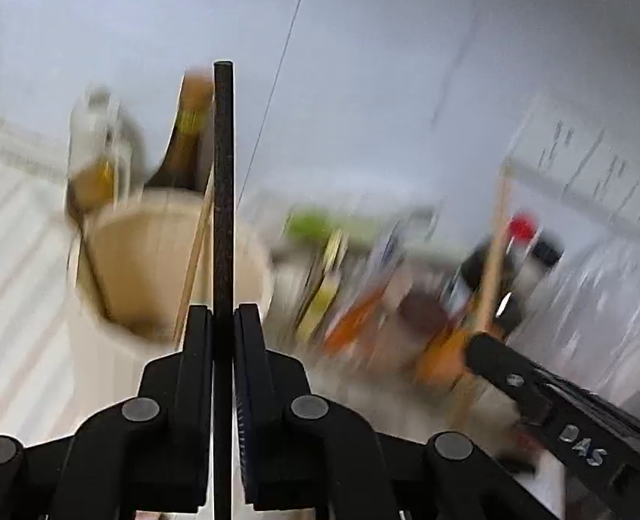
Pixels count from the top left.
How far back from point (x=208, y=25) is point (x=297, y=338) along the optical axis? Give it in mm. Return JSON.
Answer:
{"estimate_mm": 95}
How far back from point (x=108, y=218) is point (x=325, y=69) along the optical axis? Give it in mm. Return JSON.
Answer:
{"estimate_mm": 122}
How far back from point (x=407, y=451) is point (x=335, y=376) along the optical axis? Give it in mm. Return JSON.
Answer:
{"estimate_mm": 457}
Depth estimate for point (x=577, y=342), please. Give it in mm. Return JSON.
Answer:
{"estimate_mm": 464}
What's the length of the vector from point (x=335, y=376) to point (x=297, y=338)? Give it in mm. Return JSON.
Answer:
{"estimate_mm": 69}
Distance of point (x=325, y=69) relative to point (x=108, y=218)? Give it in mm. Return JSON.
Answer:
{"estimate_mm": 261}
